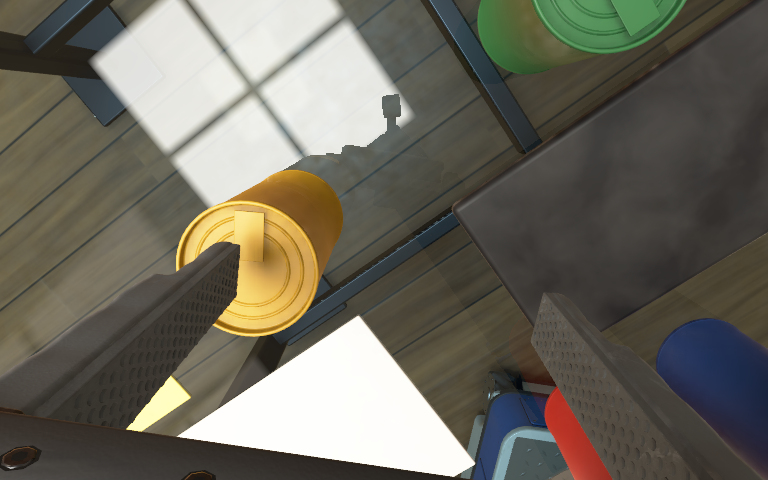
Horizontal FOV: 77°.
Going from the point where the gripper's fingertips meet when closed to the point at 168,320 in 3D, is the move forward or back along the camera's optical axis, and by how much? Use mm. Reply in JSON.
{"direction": "back", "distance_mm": 69}

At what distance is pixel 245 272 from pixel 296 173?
10.9cm

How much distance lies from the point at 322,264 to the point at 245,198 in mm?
50

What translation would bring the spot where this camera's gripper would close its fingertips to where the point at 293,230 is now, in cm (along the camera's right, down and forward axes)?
(-4.4, -2.8, 1.9)

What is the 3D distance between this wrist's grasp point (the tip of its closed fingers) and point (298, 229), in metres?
0.05

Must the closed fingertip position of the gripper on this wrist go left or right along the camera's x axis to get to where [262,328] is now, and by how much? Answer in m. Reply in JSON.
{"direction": "left", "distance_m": 0.062}

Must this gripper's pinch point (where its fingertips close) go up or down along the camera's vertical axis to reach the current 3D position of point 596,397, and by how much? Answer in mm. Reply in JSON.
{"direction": "down", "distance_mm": 25}

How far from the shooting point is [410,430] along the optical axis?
38.4cm

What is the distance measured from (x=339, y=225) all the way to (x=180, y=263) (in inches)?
4.72

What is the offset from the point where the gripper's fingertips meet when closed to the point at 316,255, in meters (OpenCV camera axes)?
(-0.034, -0.016, 0.019)

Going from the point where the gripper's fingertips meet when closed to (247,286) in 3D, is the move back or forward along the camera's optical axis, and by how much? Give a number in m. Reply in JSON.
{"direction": "forward", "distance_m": 0.027}

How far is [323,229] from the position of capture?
0.26 m

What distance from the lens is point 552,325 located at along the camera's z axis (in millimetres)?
188

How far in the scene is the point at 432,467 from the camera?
39.2 centimetres

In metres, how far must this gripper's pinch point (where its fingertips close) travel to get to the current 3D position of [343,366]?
0.18

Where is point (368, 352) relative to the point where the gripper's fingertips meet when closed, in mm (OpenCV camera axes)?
(-14, 62, 160)

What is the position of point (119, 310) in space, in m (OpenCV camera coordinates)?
(-0.071, 0.019, 0.130)

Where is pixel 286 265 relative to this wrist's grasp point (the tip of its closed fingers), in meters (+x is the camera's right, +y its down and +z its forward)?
(-0.049, -0.011, 0.023)

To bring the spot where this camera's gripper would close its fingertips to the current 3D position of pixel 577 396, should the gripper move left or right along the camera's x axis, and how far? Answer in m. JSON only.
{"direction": "right", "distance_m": 0.062}

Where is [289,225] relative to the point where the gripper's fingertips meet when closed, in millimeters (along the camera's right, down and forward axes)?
(-46, -30, 18)
